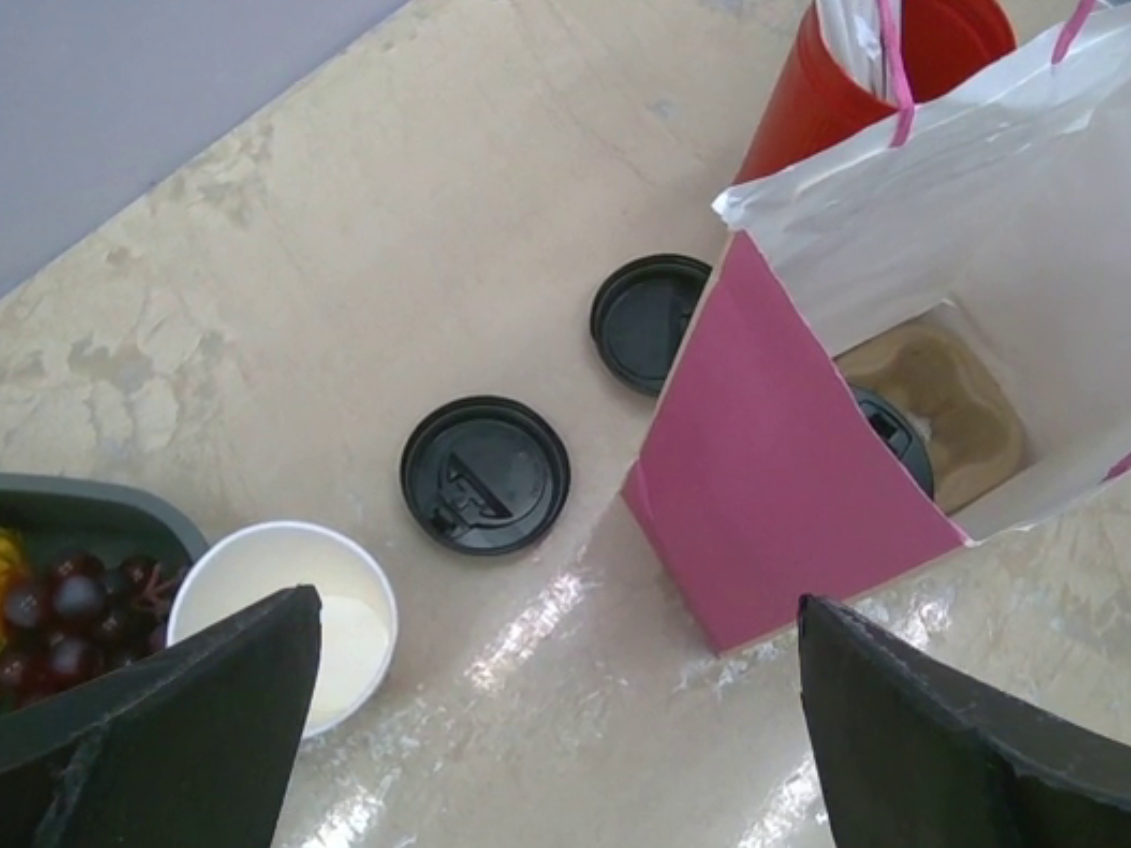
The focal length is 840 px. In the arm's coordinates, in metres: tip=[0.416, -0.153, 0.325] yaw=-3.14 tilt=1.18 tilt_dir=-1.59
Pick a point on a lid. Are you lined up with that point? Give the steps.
Lid: at (486, 466)
Going straight down, the gripper lands at: (541, 715)
Gap right in the picture ~ -0.035 m
Gap up in the picture ~ 0.134 m
Picture right, in the arm's axes = (cos(yaw), sin(yaw)) = (cos(-3.14), sin(-3.14)) = (-1.000, -0.002)
Picture up, in the arm's axes = (-sin(yaw), cos(yaw)) = (0.002, -1.000)
Move = gap right * picture right + gap up * picture up = -0.035 * (-1.000, -0.002) + 0.134 * (0.002, -1.000) = (0.035, -0.134) m
New position = tip + move = (0.416, -0.153) + (0.035, -0.134) = (0.451, -0.287) m
Length of the move = sqrt(0.035**2 + (-0.134)**2) = 0.138 m
Lined up (within 0.02 m)? 0.138 >= 0.02, so no
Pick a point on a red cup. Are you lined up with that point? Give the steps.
Red cup: at (958, 28)
Going straight down, the gripper lands at: (541, 715)
Gap right in the picture ~ 0.212 m
Gap up in the picture ~ 0.343 m
Picture right, in the arm's axes = (cos(yaw), sin(yaw)) = (cos(-3.14), sin(-3.14)) = (-1.000, -0.002)
Picture up, in the arm's axes = (-sin(yaw), cos(yaw)) = (0.002, -1.000)
Move = gap right * picture right + gap up * picture up = 0.212 * (-1.000, -0.002) + 0.343 * (0.002, -1.000) = (-0.211, -0.343) m
New position = tip + move = (0.416, -0.153) + (-0.211, -0.343) = (0.205, -0.496) m
Length of the move = sqrt((-0.211)**2 + (-0.343)**2) = 0.403 m
Lined up (within 0.02 m)? 0.403 >= 0.02, so no
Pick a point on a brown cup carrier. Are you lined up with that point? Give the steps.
Brown cup carrier: at (919, 366)
Going straight down, the gripper lands at: (541, 715)
Gap right in the picture ~ 0.217 m
Gap up in the picture ~ 0.197 m
Picture right, in the arm's axes = (cos(yaw), sin(yaw)) = (cos(-3.14), sin(-3.14)) = (-1.000, -0.002)
Picture up, in the arm's axes = (-sin(yaw), cos(yaw)) = (0.002, -1.000)
Move = gap right * picture right + gap up * picture up = 0.217 * (-1.000, -0.002) + 0.197 * (0.002, -1.000) = (-0.217, -0.197) m
New position = tip + move = (0.416, -0.153) + (-0.217, -0.197) = (0.199, -0.350) m
Length of the move = sqrt((-0.217)**2 + (-0.197)**2) = 0.293 m
Lined up (within 0.02 m)? 0.293 >= 0.02, so no
